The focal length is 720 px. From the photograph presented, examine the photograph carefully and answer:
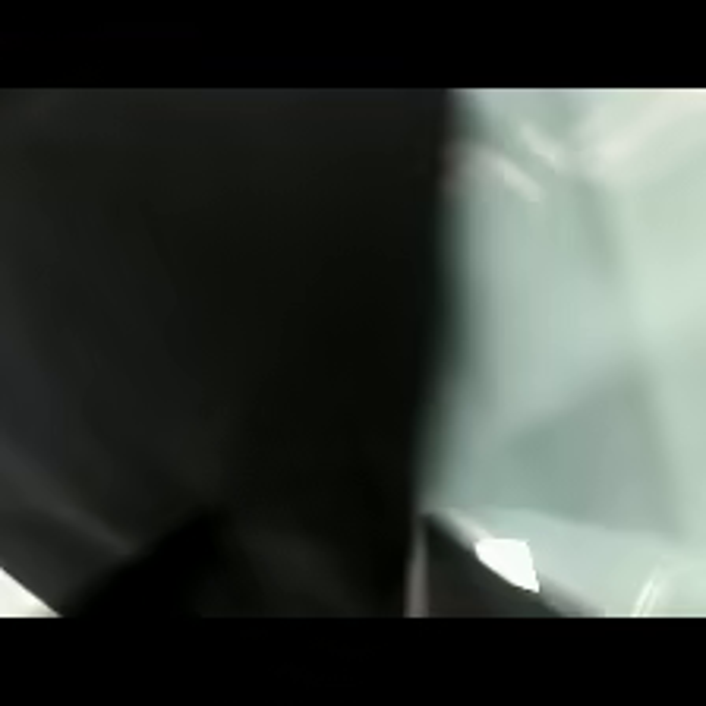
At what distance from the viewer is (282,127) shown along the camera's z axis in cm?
16.9

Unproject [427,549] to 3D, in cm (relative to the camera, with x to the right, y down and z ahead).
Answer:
(2.9, 3.8, 17.5)

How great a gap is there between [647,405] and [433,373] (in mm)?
50

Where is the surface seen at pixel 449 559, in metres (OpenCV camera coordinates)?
(0.032, 0.037, 0.161)

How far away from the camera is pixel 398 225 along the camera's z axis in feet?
0.53

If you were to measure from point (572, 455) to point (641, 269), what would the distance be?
0.04 meters

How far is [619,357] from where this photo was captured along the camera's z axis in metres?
0.14

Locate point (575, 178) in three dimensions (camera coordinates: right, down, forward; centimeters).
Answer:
(4.8, -3.8, 13.0)

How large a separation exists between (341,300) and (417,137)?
44mm

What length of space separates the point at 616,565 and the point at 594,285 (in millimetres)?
62

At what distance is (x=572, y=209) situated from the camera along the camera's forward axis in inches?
5.20

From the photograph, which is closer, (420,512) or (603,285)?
(603,285)

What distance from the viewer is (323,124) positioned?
0.537ft

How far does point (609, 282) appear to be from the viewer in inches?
5.25

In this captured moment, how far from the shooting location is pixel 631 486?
0.15 metres

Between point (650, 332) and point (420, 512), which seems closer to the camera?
point (650, 332)

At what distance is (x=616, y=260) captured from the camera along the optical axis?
13.1 cm

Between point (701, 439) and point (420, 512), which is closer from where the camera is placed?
point (701, 439)

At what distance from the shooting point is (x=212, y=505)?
0.22 metres

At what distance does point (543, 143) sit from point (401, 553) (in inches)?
4.39

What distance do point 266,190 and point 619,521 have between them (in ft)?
0.36
